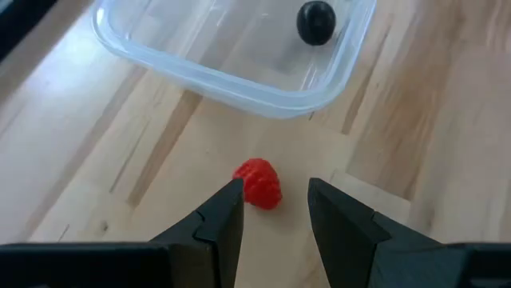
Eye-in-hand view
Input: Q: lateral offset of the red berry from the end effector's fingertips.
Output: 9 mm to the left.
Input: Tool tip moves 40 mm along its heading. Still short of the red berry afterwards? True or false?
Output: False.
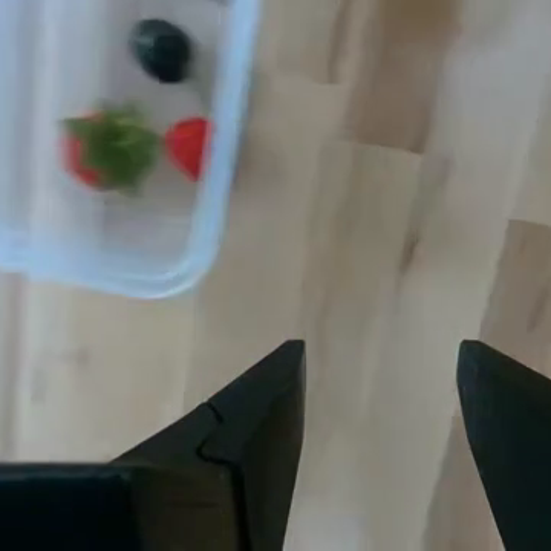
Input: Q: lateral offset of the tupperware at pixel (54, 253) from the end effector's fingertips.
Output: 151 mm to the left.
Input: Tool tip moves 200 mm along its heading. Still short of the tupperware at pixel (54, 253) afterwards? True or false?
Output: False.
